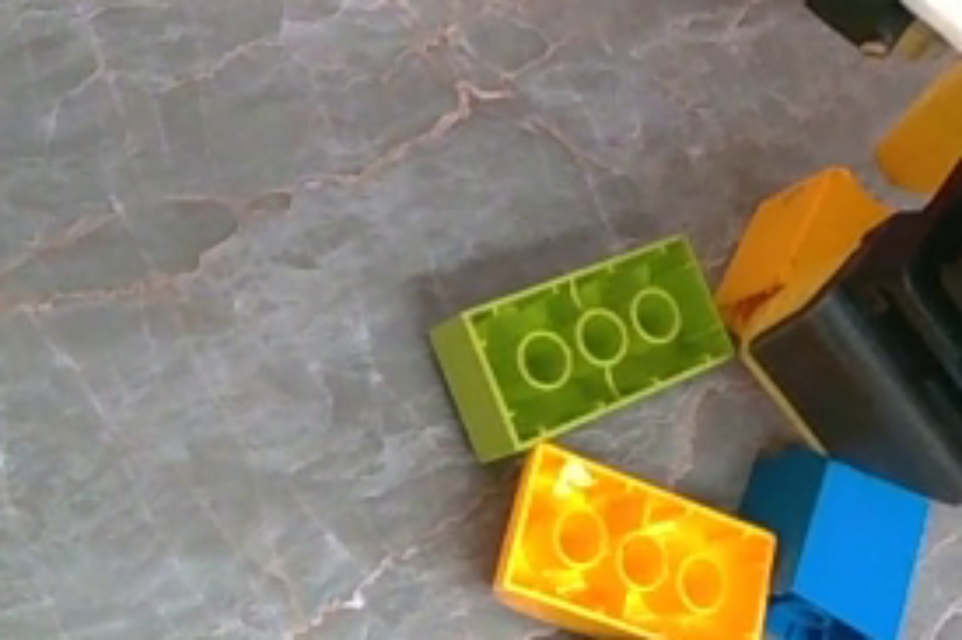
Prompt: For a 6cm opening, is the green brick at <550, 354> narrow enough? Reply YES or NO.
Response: YES

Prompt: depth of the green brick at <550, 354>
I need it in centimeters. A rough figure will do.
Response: 31

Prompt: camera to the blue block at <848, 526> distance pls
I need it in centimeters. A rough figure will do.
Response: 32

